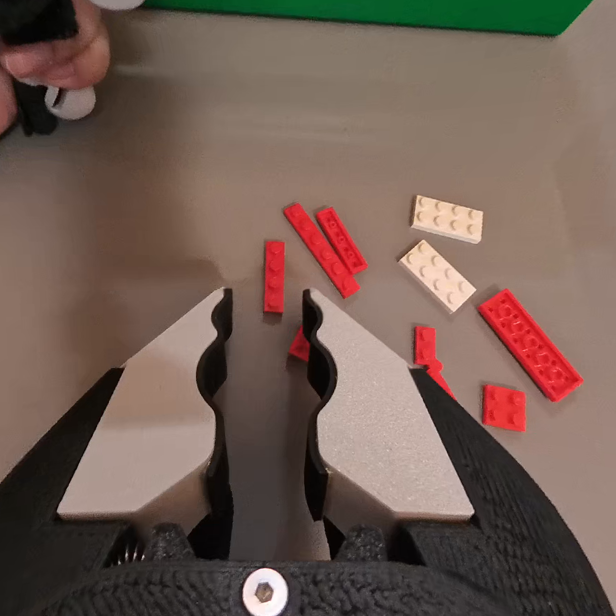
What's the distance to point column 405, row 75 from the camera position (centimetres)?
21.8 cm.
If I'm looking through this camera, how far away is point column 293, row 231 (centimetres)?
17.4 cm.
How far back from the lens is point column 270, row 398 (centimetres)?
14.8 cm.
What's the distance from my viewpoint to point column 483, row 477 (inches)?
2.8 in.
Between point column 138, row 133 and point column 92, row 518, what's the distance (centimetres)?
17.1 cm.
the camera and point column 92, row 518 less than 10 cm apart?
Yes.
